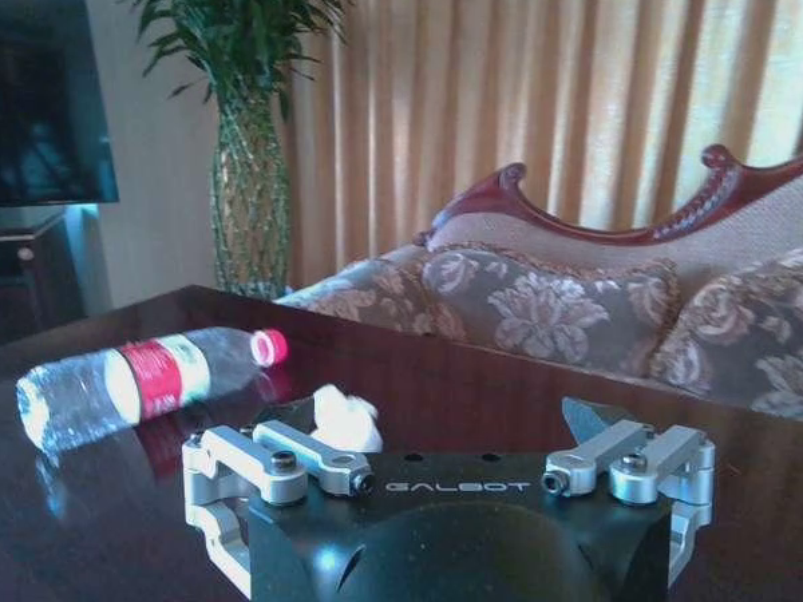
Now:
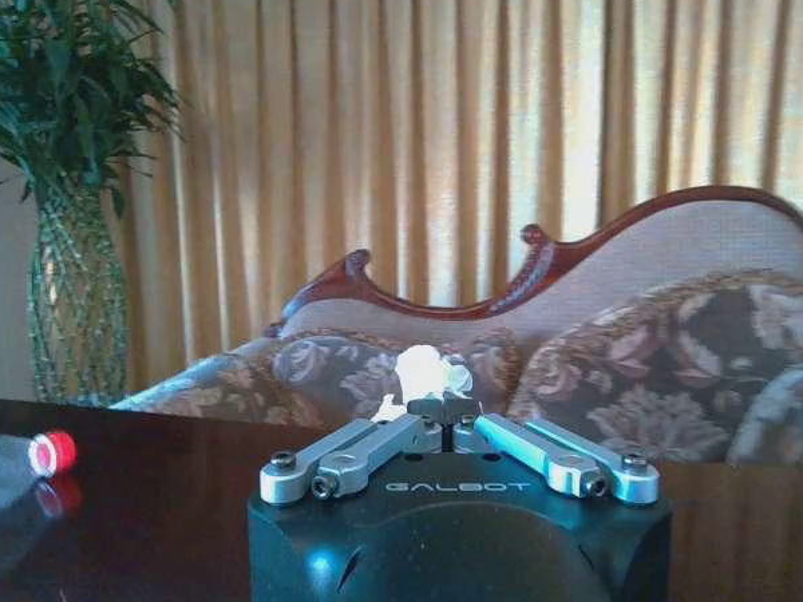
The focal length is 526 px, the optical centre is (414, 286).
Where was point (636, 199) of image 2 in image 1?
out of view
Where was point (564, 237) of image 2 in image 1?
[751, 160]
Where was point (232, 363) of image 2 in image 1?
[384, 268]
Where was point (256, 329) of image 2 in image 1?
[401, 235]
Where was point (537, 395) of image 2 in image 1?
[697, 334]
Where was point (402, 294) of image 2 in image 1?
[552, 213]
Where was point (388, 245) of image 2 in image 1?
[542, 158]
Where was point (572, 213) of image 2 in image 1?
[764, 132]
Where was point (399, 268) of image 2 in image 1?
[551, 184]
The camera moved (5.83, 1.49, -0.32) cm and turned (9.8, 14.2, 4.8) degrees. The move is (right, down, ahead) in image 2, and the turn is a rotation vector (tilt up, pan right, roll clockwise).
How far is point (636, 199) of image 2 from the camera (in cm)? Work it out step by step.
In image 1: out of view, so can't triangulate
Depth ≈ 203.5 cm
